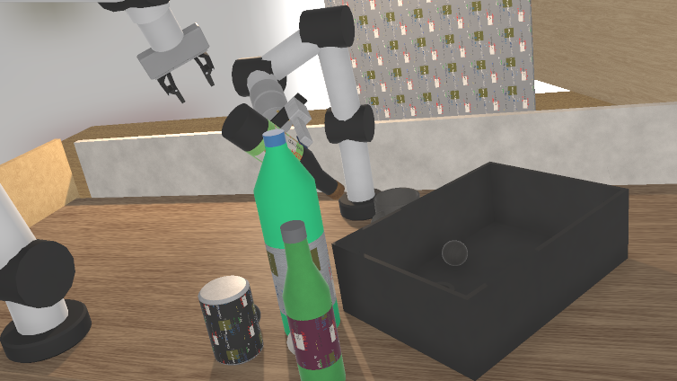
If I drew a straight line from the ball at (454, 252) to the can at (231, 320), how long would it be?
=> 15.2 in
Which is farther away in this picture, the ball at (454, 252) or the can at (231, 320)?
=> the ball
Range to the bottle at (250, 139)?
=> 36.1 in
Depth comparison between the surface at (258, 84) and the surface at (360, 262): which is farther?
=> the surface at (258, 84)
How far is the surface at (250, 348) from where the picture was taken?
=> 35.3 in
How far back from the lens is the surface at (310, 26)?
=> 44.3 in
